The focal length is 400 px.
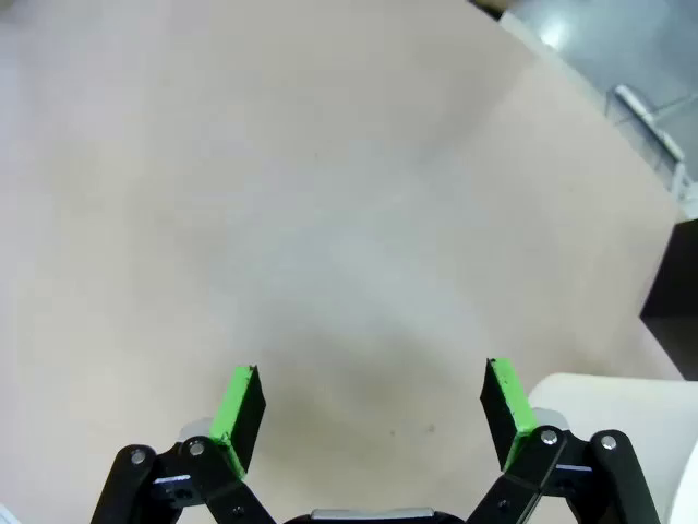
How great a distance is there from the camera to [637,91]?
131.7 centimetres

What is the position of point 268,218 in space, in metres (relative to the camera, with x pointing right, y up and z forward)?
(-0.051, 0.033, 0.247)

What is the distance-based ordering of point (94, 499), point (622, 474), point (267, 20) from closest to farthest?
1. point (622, 474)
2. point (94, 499)
3. point (267, 20)

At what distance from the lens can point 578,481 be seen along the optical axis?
0.082m

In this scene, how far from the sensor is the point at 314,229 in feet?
0.821

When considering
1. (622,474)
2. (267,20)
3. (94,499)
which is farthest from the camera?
(267,20)

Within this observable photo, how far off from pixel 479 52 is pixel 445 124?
0.269ft

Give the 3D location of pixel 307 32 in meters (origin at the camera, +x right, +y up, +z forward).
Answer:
(-0.032, 0.181, 0.263)

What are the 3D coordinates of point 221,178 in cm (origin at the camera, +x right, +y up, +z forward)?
(-8.3, 6.1, 24.6)

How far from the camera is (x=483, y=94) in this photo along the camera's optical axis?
275 mm

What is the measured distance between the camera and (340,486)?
0.779 ft

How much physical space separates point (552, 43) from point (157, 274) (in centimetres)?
173.7

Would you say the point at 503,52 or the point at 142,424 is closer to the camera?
the point at 142,424

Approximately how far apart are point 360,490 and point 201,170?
0.237 meters

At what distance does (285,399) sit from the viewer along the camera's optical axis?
0.239 meters

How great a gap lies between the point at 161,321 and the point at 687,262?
1.357ft

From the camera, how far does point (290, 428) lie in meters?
0.237

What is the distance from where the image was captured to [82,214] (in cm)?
23.2

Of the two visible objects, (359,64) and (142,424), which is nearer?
(142,424)

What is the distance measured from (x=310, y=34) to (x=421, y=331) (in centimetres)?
23.0

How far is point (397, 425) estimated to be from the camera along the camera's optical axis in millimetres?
245

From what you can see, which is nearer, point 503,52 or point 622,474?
point 622,474

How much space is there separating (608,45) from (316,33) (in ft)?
6.053
